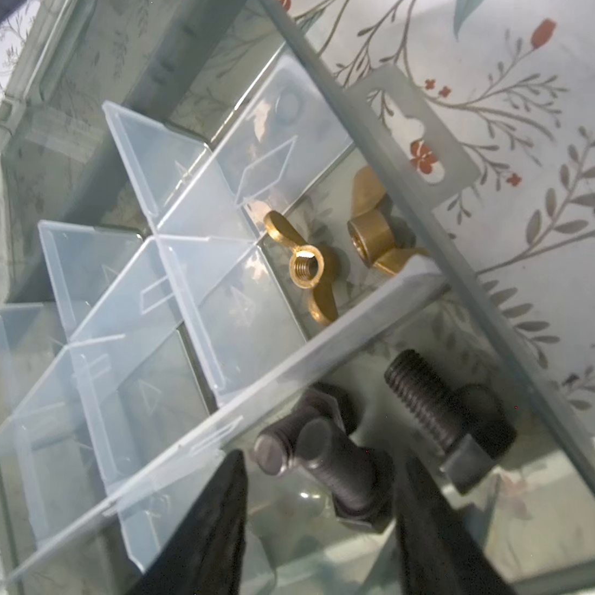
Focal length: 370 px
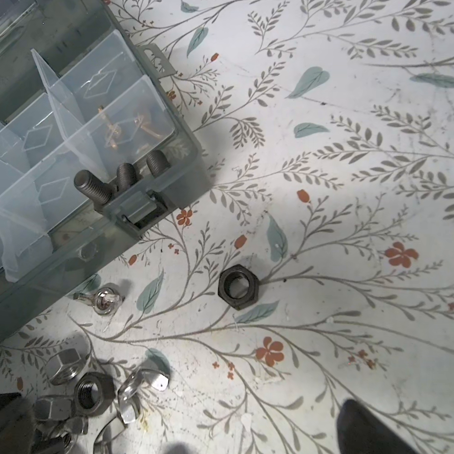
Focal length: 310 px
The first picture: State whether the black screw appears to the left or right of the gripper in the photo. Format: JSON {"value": "right"}
